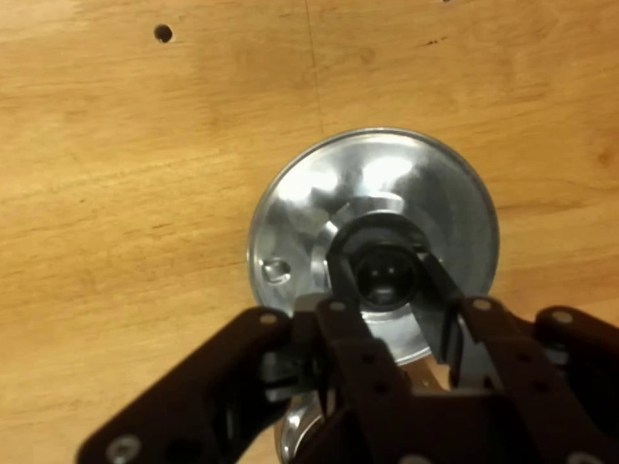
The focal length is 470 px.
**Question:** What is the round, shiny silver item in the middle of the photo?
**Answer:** A metal lid

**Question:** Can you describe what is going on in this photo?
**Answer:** A dark gripper reaches in from the bottom of the view over a round, shiny metal lid with a black knob. The lid is above a light brown wooden surface that has a small dark hole near the top. Part of another shiny metal item shows beneath the gripper at the bottom.

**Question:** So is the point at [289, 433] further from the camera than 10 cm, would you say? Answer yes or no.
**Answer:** yes

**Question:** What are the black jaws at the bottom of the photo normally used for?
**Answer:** They are used for gripping and holding things.

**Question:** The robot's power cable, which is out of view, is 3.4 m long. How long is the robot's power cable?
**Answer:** The robot's power cable is 3.4 m long.

